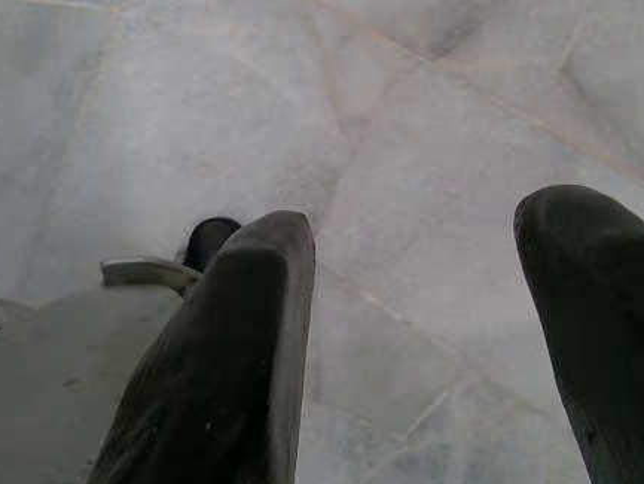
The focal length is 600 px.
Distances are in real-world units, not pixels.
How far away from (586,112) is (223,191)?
40.5cm

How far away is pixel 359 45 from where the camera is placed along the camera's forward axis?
0.63 metres

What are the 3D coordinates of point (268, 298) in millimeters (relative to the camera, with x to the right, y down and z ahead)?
(-6, 6, 67)

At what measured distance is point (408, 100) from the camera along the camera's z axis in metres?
0.64

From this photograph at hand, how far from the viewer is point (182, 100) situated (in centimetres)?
62.8

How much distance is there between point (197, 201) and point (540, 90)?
390mm

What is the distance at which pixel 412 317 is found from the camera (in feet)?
2.17

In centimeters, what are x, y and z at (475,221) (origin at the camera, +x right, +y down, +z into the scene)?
(16.6, -2.3, 65.3)

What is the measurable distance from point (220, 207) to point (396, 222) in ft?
0.62

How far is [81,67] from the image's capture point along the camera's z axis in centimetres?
62.3

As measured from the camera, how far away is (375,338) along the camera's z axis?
662mm

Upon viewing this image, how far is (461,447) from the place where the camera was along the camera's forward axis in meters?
0.68

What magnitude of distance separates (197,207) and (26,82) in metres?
0.22

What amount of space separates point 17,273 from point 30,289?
0.02m

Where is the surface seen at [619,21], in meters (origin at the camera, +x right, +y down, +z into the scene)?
(0.328, -0.242, 0.644)

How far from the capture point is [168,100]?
0.63 m

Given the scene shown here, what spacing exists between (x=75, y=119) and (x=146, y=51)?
0.10m

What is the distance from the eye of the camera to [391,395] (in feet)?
2.19
